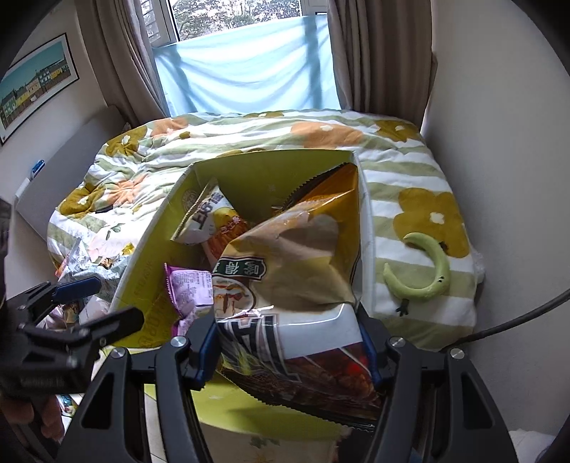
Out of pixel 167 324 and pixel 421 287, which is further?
pixel 421 287

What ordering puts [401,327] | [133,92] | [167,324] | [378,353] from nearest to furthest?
[378,353]
[167,324]
[401,327]
[133,92]

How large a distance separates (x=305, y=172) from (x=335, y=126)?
26.41 inches

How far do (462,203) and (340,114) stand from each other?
0.74 m

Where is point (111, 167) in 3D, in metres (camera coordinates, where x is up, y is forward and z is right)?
(0.439, 0.904, -1.009)

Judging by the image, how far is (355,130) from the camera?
2.597 ft

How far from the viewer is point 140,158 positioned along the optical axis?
100.9cm

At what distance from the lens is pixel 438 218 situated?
0.53 metres

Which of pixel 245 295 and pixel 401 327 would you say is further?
pixel 401 327

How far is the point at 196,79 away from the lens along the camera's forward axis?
3.699 ft

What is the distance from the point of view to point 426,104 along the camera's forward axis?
855 millimetres

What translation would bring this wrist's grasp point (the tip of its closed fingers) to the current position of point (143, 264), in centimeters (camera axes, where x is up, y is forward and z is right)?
(1.0, 9.6, -17.4)

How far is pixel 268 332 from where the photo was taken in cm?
6.9

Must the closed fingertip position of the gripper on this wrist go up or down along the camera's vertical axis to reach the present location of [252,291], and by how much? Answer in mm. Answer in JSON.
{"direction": "up", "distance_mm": 18}

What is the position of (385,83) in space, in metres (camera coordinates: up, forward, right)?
(0.922, 0.905, 0.576)

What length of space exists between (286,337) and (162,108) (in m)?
1.77

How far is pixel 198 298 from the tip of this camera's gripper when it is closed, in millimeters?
128

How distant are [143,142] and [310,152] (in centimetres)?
125.0

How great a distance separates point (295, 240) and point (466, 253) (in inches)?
25.33

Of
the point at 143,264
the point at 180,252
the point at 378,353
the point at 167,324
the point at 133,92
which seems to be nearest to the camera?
the point at 378,353

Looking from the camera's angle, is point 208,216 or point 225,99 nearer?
point 208,216

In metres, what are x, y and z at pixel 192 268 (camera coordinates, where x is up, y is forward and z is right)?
(-0.038, 0.306, -0.141)

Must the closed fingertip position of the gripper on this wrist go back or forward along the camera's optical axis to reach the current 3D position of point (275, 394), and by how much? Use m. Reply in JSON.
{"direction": "back", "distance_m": 0.049}

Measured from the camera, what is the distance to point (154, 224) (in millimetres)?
244

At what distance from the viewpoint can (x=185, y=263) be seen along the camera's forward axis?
0.967 feet

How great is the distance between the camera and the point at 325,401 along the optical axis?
6.8cm

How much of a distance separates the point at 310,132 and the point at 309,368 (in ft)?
2.94
